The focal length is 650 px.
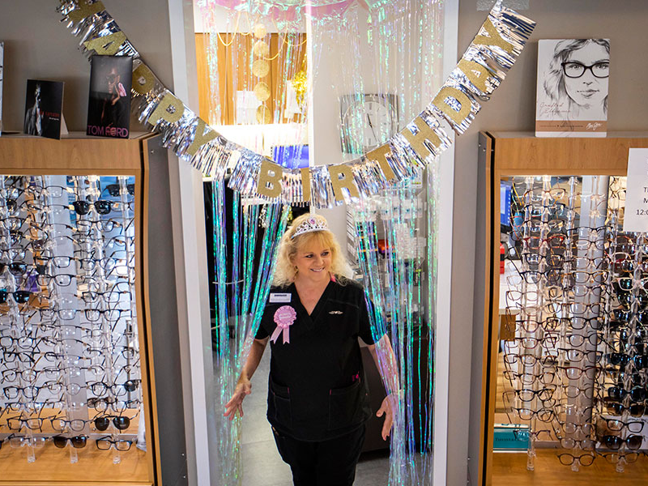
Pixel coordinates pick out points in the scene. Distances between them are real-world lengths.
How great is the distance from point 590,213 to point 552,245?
164 mm

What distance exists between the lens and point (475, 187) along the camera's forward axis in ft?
7.94

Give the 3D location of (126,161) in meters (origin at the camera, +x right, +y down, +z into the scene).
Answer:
(-0.64, -0.26, 2.11)

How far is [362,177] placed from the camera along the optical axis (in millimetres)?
2270

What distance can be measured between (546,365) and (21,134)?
2047mm

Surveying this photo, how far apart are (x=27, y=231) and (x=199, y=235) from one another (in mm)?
610

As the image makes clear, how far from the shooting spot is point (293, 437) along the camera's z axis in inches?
93.6

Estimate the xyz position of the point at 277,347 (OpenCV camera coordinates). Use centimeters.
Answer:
(-17, 38, 233)

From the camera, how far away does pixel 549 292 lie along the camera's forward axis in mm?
2310

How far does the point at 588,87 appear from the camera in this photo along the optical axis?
2212 mm

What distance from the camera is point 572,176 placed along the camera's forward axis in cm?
218

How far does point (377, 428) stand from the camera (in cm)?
329

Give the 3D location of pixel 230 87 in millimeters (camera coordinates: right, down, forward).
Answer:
(-330, -549, 2296)

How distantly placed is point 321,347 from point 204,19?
1221 millimetres

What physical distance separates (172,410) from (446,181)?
53.8 inches

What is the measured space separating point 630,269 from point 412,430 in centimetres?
100

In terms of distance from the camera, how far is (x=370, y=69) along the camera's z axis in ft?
7.47

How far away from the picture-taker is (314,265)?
90.4 inches
